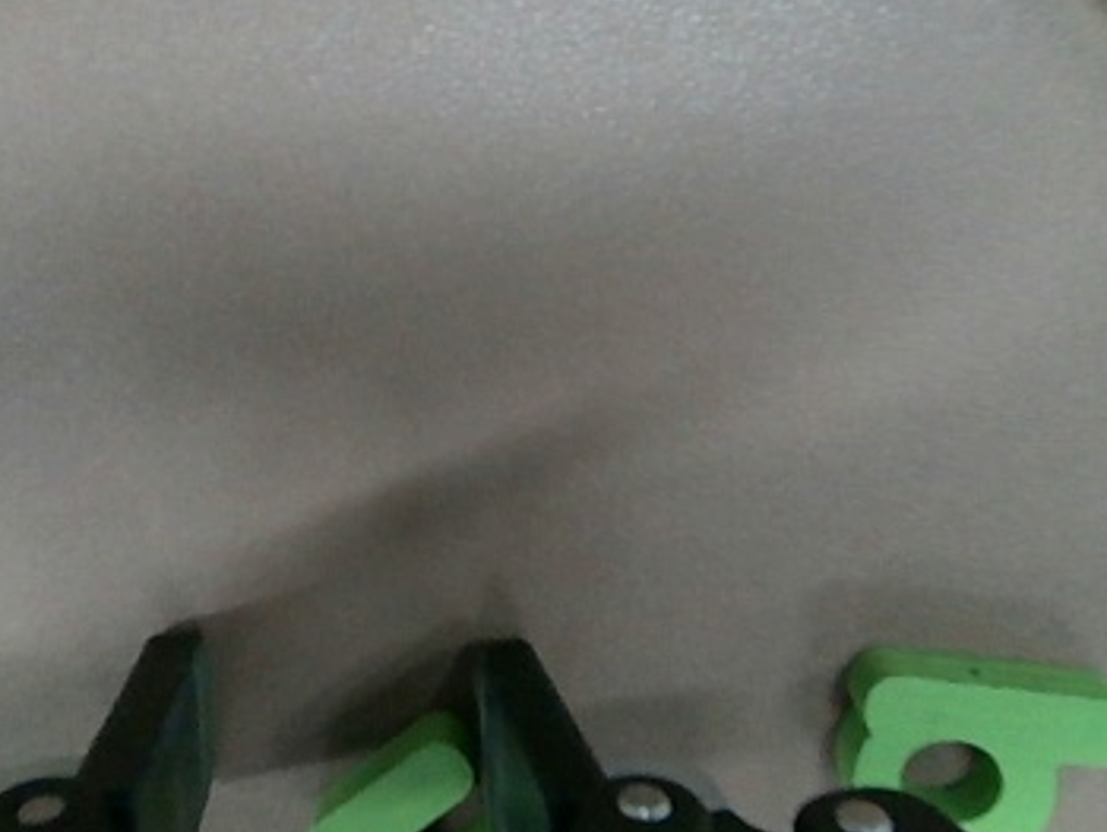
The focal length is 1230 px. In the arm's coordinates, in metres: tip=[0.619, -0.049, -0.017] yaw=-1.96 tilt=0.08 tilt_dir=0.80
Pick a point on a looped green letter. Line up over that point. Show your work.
Looped green letter: at (412, 782)
Going straight down, the gripper lands at: (342, 697)
Gap right in the picture ≈ 0.011 m
Gap up in the picture ≈ -0.003 m
Picture right, in the arm's axes = (cos(yaw), sin(yaw)) = (cos(-1.96), sin(-1.96)) = (-0.379, -0.925)
Picture up, in the arm's axes = (-sin(yaw), cos(yaw)) = (0.925, -0.379)
Move = gap right · picture right + gap up · picture up = 0.011 · (-0.379, -0.925) + (-0.003) · (0.925, -0.379) = (-0.007, -0.009) m
Goal = tip + move = (0.619, -0.049) + (-0.007, -0.009) = (0.612, -0.058) m
Distance to move = √((-0.007)² + (-0.009)²) = 0.011 m
Lined up before the move (within 0.02 m)? 0.011 < 0.02, so yes
